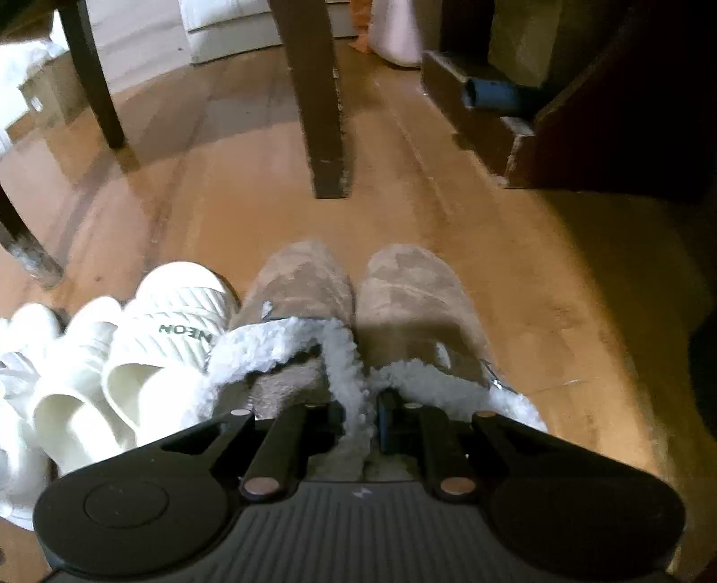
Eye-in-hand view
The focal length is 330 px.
> I need the depth offset of the surface at (150,63) relative to the surface at (162,144), please. Answer in centimeters. Round it.
I'd say 24 centimeters.
> distance from camera to the surface at (61,283)? Answer in centimeters. Round it.
Roughly 34 centimeters.
> How far off is the surface at (221,157) from whoever took this picture? Answer in centimeters. Round it.
Its depth is about 45 centimeters.
